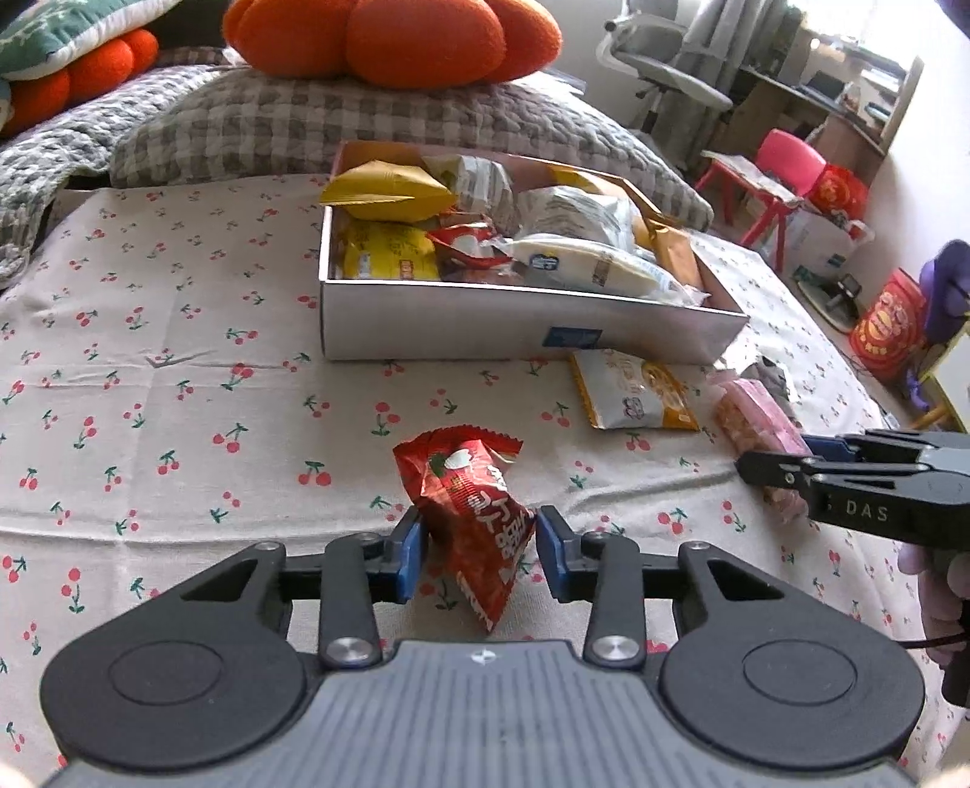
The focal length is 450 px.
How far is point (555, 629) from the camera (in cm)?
15.3
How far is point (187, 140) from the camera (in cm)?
26.9
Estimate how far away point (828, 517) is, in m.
0.144
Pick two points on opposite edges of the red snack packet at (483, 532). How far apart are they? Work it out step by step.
Real span ≈ 6.3 cm
Edges: (450, 427), (506, 605)
Apparent span = √((506 − 450)² + (605 − 427)²) = 187 px
